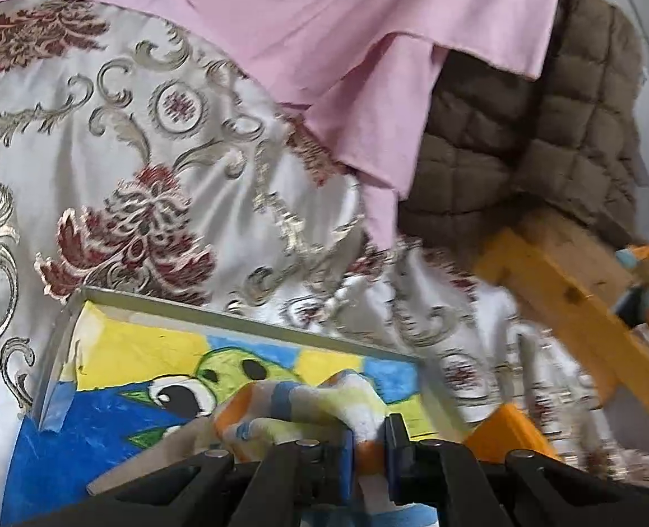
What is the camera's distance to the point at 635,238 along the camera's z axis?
0.59 metres

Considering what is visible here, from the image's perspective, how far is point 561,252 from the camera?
1.929 ft

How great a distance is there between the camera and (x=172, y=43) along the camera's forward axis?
1.394ft

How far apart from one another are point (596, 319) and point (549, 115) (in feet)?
1.08

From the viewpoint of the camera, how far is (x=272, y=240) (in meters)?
0.43

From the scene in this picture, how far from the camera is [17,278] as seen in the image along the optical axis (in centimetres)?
25.6

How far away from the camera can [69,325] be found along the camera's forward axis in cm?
27.0

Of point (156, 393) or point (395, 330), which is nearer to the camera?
point (156, 393)

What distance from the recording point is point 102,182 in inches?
12.74

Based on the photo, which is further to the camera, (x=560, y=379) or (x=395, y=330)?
(x=395, y=330)

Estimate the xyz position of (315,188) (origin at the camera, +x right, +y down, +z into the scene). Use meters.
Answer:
(-0.011, -0.089, 0.491)

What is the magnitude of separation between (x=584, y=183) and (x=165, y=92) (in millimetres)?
558

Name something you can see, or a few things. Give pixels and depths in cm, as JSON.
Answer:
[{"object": "striped cloth", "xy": [304, 406], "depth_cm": 13.9}, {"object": "brocade quilt", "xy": [85, 163], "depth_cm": 31.3}, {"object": "tray", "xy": [57, 342], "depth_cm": 25.3}]

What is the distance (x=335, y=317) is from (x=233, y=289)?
0.12 metres

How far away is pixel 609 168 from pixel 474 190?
0.739 ft

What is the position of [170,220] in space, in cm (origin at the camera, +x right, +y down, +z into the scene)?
(-14.0, -4.2, 36.3)

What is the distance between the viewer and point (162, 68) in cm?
40.1

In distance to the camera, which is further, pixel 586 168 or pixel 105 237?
pixel 586 168
